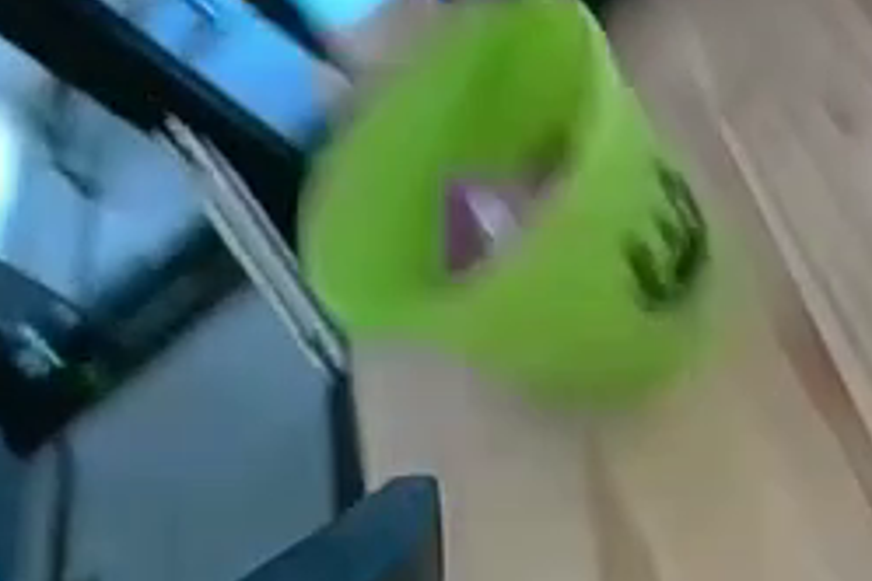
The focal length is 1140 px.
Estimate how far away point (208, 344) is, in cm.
70.5
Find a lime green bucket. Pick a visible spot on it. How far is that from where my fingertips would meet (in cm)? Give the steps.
Where the fingertips would meet: pixel (710, 523), depth ~ 10.9 cm
Lime green bucket: pixel (572, 313), depth ~ 41.0 cm
Ahead = object depth - fingertip depth = 41.0 - 10.9 = 30.1 cm
Right of the fingertips ~ -2.0 cm
Down from the fingertips ~ -2.4 cm
Total distance = sqrt(ahead**2 + right**2 + down**2) = sqrt(30.1**2 + (-2.0)**2 + (-2.4)**2) = 30.3 cm
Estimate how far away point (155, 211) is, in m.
2.857
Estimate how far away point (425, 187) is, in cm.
47.8
